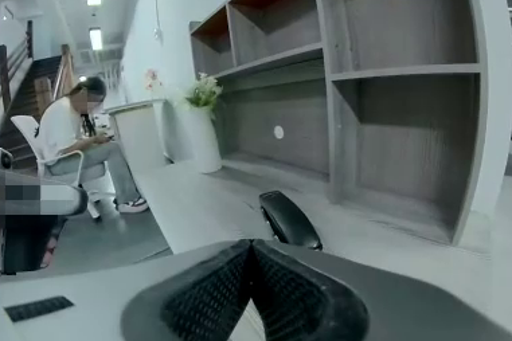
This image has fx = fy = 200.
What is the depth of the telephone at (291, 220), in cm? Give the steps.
Actual size ≈ 5.6 cm
Opposite edges: (273, 233), (303, 213)
Size in the image = √((303 - 273)² + (233 - 213)²) = 36 px
Distance from the camera = focal length · actual size / size in the image = 200 · 5.6 / 36 = 31.1 cm
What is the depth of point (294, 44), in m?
0.55
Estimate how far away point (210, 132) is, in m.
0.69
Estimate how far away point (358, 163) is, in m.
0.47
